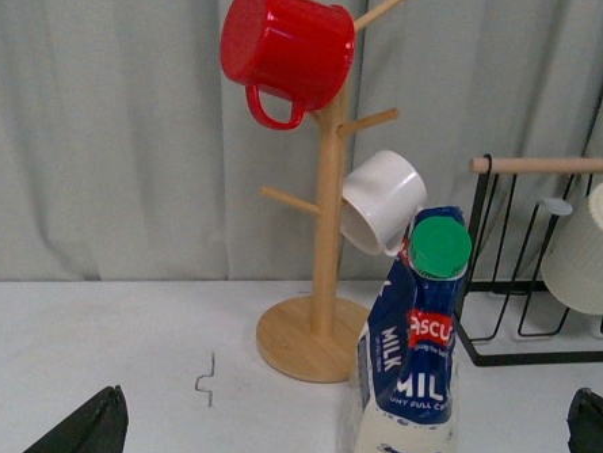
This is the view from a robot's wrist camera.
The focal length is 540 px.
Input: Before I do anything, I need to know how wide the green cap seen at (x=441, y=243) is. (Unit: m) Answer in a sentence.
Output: Width-wise, the green cap seen at (x=441, y=243) comes in at 0.030 m.
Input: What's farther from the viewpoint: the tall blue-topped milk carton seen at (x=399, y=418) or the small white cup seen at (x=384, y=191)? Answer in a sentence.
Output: For the tall blue-topped milk carton seen at (x=399, y=418) versus the small white cup seen at (x=384, y=191), the deeper object is the small white cup.
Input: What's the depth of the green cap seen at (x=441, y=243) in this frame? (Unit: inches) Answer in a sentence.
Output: The distance from the camera to the green cap seen at (x=441, y=243) is 10.5 in.
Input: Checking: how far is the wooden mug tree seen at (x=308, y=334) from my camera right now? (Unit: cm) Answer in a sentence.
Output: Measured from the camera, the wooden mug tree seen at (x=308, y=334) is 51.6 cm away.
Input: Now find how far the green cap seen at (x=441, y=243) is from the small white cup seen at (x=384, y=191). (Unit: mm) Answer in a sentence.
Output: The direct distance between the small white cup seen at (x=384, y=191) and the green cap seen at (x=441, y=243) works out to 191 mm.
